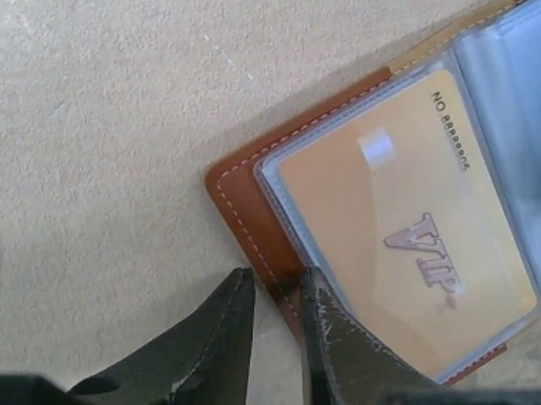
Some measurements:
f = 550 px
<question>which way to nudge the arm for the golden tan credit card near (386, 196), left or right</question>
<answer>right</answer>
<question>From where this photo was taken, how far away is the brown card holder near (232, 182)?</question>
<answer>about 15.0 cm</answer>
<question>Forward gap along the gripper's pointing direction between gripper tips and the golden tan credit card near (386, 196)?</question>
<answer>about 2.2 cm</answer>
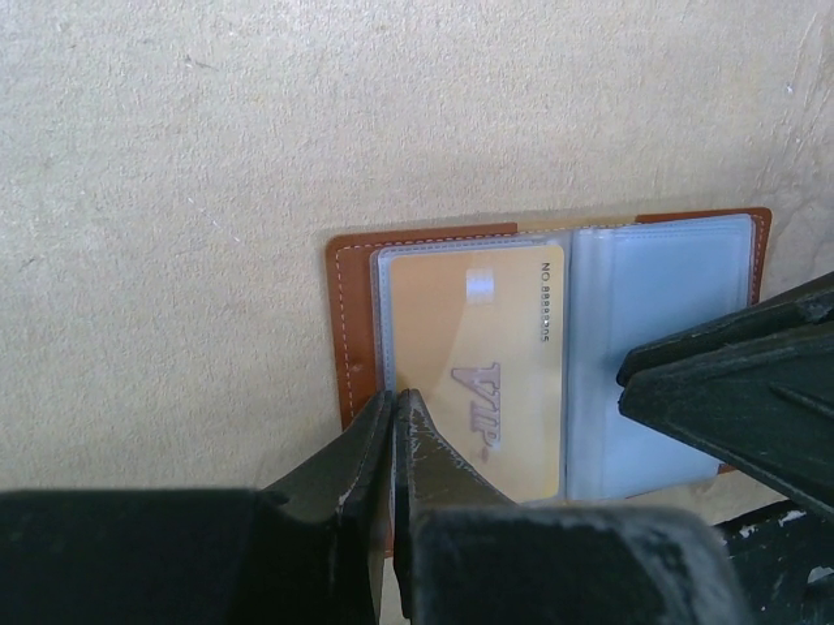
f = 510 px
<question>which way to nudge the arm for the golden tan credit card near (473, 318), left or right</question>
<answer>right</answer>
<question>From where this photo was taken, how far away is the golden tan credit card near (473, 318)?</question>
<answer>about 15.1 cm</answer>
